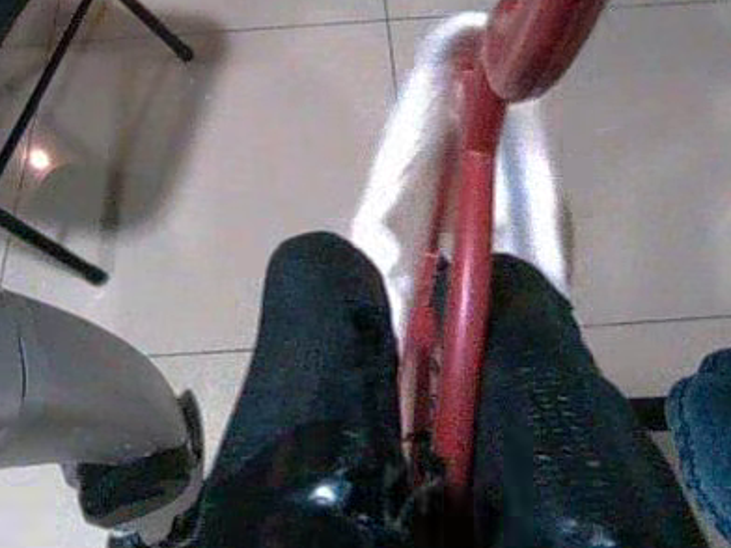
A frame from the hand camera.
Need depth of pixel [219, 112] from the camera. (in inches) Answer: 44.6 inches from the camera.
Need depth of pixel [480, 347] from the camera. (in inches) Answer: 2.9 inches from the camera.
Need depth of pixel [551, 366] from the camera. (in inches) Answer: 2.7 inches from the camera.
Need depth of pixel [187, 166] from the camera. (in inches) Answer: 42.9 inches from the camera.
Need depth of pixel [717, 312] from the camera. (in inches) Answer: 38.0 inches from the camera.
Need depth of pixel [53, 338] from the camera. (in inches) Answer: 16.2 inches from the camera.
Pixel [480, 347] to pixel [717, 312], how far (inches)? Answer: It's about 39.1 inches.
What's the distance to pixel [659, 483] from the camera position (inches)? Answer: Roughly 2.5 inches.
